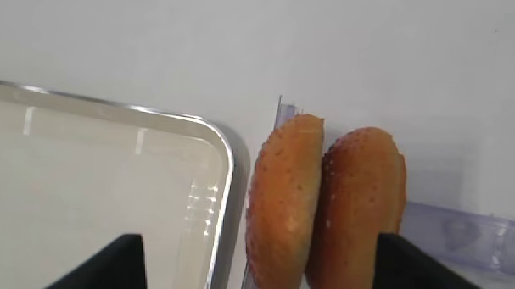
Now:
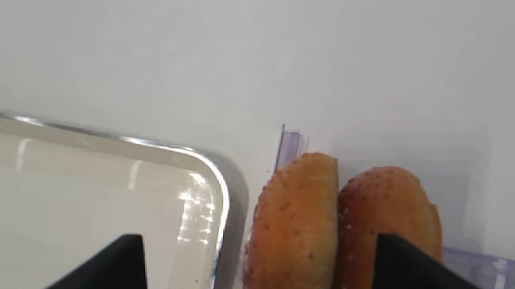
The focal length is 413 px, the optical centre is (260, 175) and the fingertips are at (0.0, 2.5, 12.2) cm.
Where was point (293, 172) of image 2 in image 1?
[286, 128]
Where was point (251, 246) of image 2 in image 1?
[253, 186]
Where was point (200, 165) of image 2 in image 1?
[207, 132]
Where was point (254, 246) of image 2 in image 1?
[256, 184]
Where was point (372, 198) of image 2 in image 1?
[352, 150]
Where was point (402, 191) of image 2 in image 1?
[376, 143]
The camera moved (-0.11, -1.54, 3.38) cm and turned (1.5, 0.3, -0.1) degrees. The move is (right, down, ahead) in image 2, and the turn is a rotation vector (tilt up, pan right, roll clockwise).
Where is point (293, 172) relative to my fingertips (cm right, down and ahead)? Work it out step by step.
Same point in image 1: (286, 128)
Lens distortion: small
Corrected for the turn = (286, 128) rotated by (-1.5, -0.3, 0.1) degrees = (284, 139)
Parallax in y = 139 - 172 = -33 px
Pixels from centre = 139 - 175 = -36 px
Depth = (focal length · move down - pixels from centre · move ahead) / parallax = (413 · (-1.54) - (-36) · 3.38) / (-33) = (-636.02 - (-121.68)) / (-33) = -514.34 / (-33) = 15.6 cm
Right of the camera = (x - centre x) · depth / focal length = (293 - 260) · 15.6 / 413 = 1.2 cm
Down from the camera = (y - centre y) · depth / focal length = (172 - 175) · 15.6 / 413 = -0.1 cm
Offset = (right, down, depth) - fingertips = (1.2, -0.1, 15.6) - (0.0, 2.5, 12.2) = (1.2, -2.6, 3.4) cm
Between the fingers? no
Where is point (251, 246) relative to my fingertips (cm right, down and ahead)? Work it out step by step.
Same point in image 1: (253, 186)
Lens distortion: small
Corrected for the turn = (253, 186) rotated by (-1.5, -0.3, 0.1) degrees = (251, 197)
Parallax in y = 197 - 246 = -49 px
Pixels from centre = 197 - 175 = 22 px
Depth = (focal length · move down - pixels from centre · move ahead) / parallax = (413 · (-1.54) - 22 · 3.38) / (-49) = (-636.02 - 74.36) / (-49) = -710.38 / (-49) = 14.5 cm
Right of the camera = (x - centre x) · depth / focal length = (251 - 260) · 14.5 / 413 = -0.3 cm
Down from the camera = (y - centre y) · depth / focal length = (246 - 175) · 14.5 / 413 = 2.5 cm
Offset = (right, down, depth) - fingertips = (-0.3, 2.5, 14.5) - (0.0, 2.5, 12.2) = (-0.3, 0.0, 2.3) cm
Between the fingers? no
